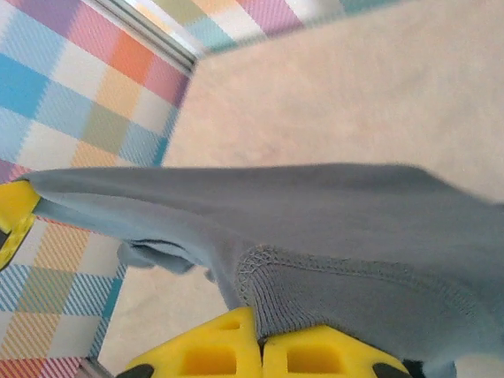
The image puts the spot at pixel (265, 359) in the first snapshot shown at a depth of 2.5 inches.
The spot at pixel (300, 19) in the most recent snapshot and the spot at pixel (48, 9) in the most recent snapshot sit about 18.4 inches from each other.
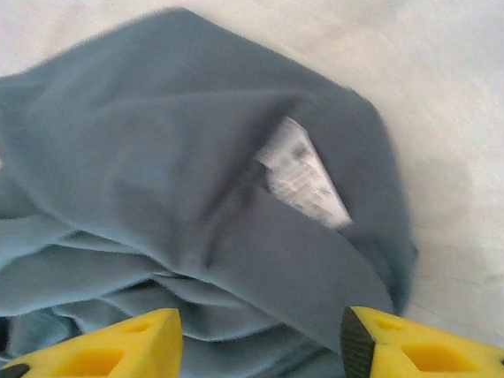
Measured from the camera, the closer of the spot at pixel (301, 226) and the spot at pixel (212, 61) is the spot at pixel (301, 226).
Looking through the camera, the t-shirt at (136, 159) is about 7.1 inches away.
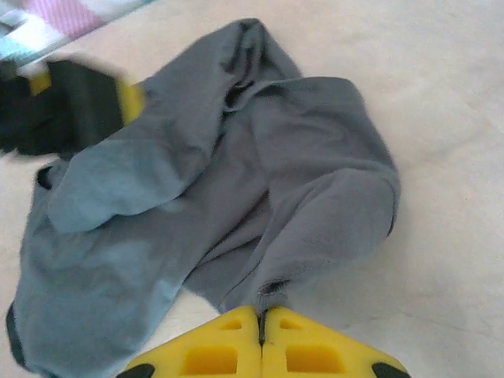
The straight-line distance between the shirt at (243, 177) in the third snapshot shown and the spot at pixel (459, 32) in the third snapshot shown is 9.5 inches.
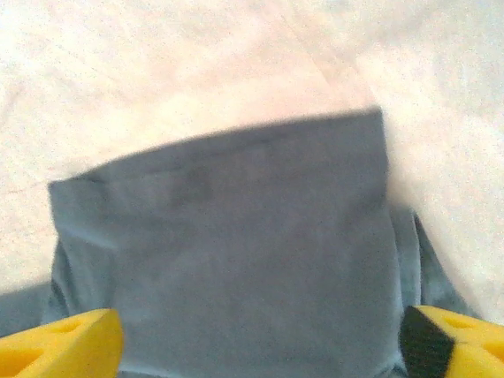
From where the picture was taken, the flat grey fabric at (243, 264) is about 8.0 inches away.
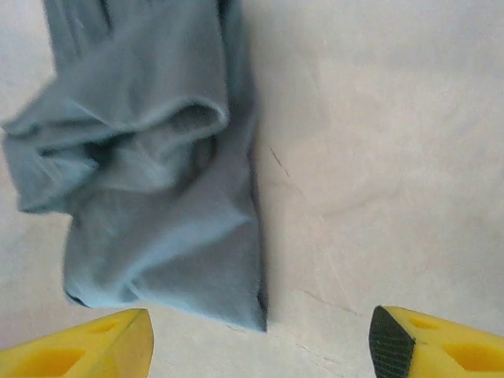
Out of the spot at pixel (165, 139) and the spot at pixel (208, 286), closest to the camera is the spot at pixel (165, 139).
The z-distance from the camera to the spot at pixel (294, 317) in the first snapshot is 3.1 inches.
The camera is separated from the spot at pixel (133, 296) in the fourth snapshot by 8.9 inches.
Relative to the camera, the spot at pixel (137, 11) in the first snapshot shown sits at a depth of 29.4 inches.
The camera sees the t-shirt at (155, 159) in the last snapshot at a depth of 7.5 inches.
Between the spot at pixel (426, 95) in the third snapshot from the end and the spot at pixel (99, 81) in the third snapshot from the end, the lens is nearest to the spot at pixel (99, 81) in the third snapshot from the end.
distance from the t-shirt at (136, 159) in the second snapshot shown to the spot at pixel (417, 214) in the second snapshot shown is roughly 5.7 inches
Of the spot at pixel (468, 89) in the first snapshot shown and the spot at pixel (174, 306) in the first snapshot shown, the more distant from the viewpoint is the spot at pixel (174, 306) in the first snapshot shown.
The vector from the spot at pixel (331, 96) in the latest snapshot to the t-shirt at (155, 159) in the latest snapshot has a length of 3.9 inches.
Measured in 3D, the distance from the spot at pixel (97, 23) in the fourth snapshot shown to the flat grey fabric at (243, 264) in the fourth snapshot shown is 6.6 inches.
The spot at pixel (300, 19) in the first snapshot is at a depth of 24.9 inches.
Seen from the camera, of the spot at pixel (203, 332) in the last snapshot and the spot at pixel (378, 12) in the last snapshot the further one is the spot at pixel (203, 332) in the last snapshot.
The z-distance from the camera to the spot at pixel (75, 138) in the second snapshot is 7.8 inches.
